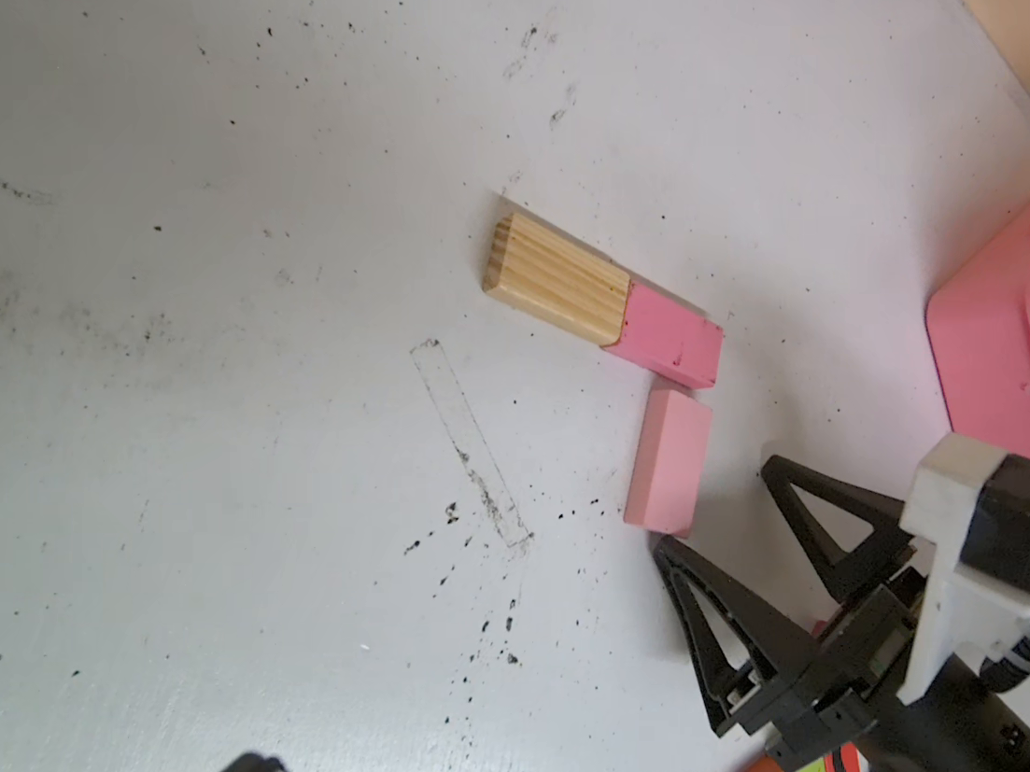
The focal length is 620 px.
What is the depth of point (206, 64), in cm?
19.5
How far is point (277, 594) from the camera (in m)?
0.204
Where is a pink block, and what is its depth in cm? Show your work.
Location: (670, 340)
Opposite edges: (656, 372), (684, 308)
Size in pixels = √((684 - 656)² + (372 - 308)²) = 70 px
Actual size ≈ 3.2 cm
Distance = focal length · actual size / size in pixels = 620 · 3.2 / 70 = 28.3 cm
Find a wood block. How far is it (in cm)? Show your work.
Location: (553, 278)
Opposite edges: (493, 248), (625, 309)
Size in pixels = √((625 - 493)² + (309 - 248)²) = 145 px
Actual size ≈ 6.2 cm
Distance = focal length · actual size / size in pixels = 620 · 6.2 / 145 = 26.5 cm
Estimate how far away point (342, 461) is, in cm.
21.6
